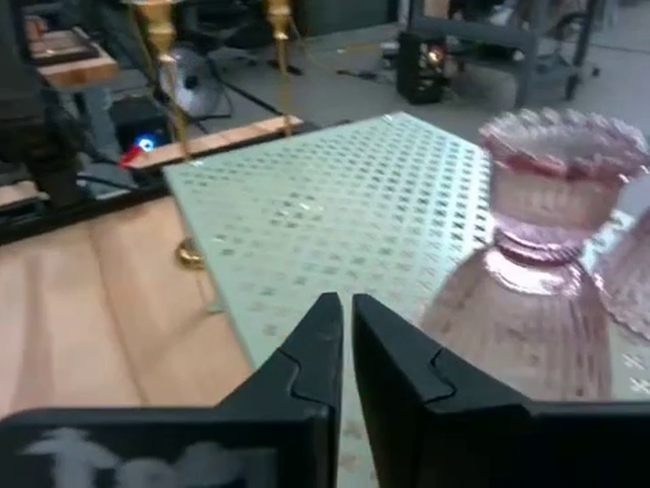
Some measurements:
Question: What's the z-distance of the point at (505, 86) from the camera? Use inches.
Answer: 139.8 in

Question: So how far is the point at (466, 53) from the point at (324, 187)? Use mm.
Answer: 3343 mm

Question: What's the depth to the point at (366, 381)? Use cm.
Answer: 9.2 cm

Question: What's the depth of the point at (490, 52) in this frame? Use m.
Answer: 3.167 m

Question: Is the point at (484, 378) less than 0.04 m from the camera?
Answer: nope

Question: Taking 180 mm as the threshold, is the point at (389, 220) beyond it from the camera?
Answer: yep

